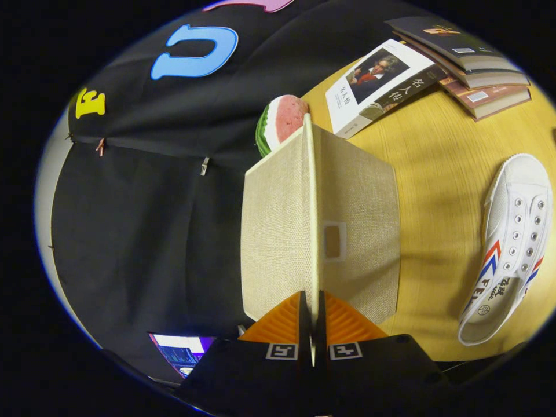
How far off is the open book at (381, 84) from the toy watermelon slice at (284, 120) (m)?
~0.266 m
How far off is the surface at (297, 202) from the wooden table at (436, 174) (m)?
~0.212 m
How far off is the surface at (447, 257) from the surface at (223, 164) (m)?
~1.080 m
